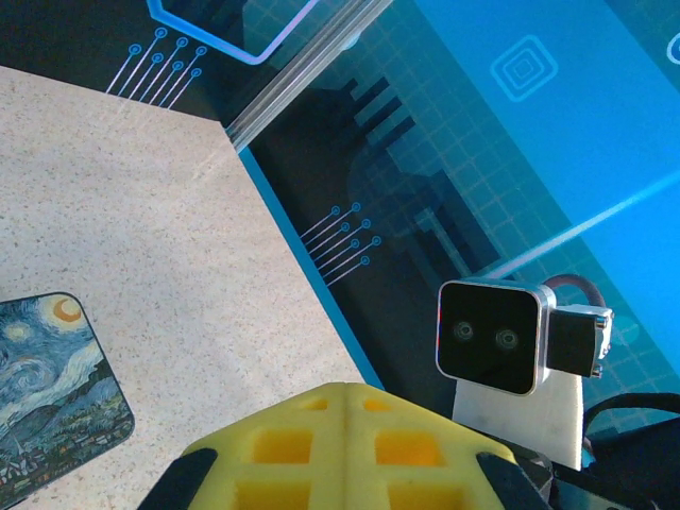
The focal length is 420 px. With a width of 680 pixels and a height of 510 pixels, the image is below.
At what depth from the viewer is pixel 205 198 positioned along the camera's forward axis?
65.5 cm

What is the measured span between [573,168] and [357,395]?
63.3 centimetres

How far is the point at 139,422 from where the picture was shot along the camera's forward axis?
1.295ft

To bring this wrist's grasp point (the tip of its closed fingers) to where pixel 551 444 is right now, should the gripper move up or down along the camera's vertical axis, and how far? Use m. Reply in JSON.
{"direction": "down", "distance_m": 0.046}

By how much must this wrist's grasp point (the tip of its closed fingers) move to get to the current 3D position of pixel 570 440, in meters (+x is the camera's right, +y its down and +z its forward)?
(0.094, 0.043, 0.077)

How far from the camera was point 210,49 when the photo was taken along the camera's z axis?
64.6 cm

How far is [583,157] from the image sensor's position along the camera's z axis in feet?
1.932

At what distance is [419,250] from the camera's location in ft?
2.353

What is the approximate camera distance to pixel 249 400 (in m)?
0.507

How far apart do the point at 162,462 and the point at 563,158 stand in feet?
2.091

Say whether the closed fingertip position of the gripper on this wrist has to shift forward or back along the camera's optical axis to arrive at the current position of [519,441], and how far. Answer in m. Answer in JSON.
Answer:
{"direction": "forward", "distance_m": 0.088}

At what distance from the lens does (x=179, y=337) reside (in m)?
0.481

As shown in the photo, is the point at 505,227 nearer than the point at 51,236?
No

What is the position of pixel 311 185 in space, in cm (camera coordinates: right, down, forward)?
(-5.5, -13.5, 80.9)

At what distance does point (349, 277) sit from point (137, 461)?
1.579ft

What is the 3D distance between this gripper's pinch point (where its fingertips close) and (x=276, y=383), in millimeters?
494

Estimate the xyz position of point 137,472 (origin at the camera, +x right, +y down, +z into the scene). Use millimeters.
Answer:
(-183, 197, 370)

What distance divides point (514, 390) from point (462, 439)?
0.360 feet

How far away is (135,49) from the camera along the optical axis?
1.890ft

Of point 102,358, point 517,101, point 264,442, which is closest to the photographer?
point 264,442

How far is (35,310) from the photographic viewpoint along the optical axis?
0.307 m

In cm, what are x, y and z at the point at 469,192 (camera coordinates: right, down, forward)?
(20.9, -10.0, 66.9)

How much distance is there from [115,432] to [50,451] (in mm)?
42

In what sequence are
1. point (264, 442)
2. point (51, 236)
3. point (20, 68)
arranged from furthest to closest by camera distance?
point (20, 68) → point (51, 236) → point (264, 442)

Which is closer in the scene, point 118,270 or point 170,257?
point 118,270

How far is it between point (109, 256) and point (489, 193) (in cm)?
54.2

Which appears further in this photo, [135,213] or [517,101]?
[517,101]
